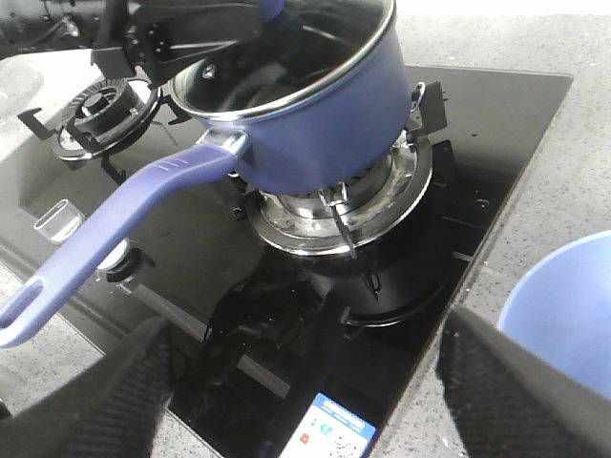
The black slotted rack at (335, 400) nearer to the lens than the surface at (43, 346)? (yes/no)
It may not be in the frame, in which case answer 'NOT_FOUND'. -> NOT_FOUND
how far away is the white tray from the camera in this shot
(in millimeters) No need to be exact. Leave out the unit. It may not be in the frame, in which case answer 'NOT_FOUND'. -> NOT_FOUND
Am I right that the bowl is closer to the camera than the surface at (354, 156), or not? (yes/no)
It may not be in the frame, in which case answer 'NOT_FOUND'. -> Yes
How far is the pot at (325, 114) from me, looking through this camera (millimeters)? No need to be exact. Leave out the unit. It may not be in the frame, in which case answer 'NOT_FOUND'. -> 290
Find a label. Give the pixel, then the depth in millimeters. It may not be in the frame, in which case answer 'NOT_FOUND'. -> (334, 434), 294 millimetres
